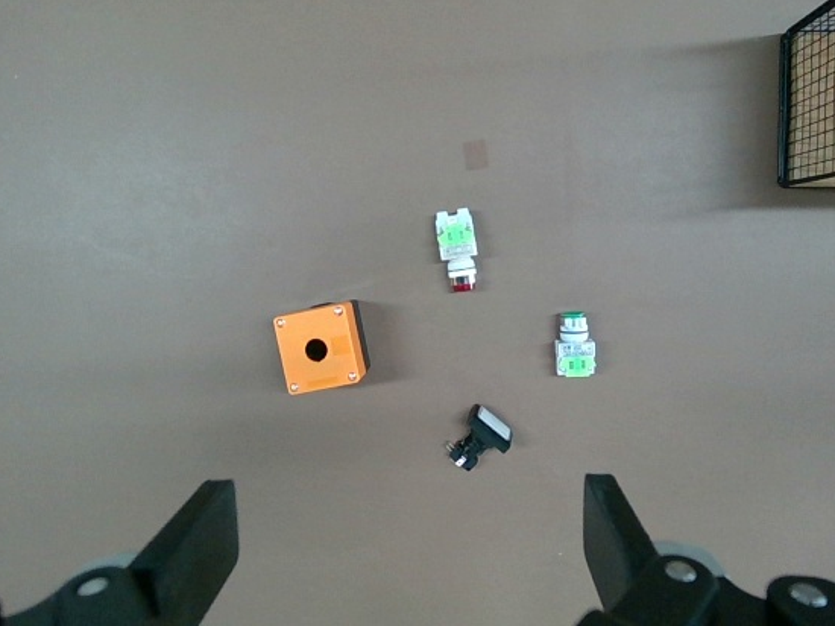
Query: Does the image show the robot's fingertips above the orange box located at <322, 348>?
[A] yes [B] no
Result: B
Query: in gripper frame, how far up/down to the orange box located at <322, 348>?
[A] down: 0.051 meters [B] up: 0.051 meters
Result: A
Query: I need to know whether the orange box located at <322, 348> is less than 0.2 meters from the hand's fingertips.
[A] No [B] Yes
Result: A
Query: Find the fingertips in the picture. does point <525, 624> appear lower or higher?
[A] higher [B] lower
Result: B
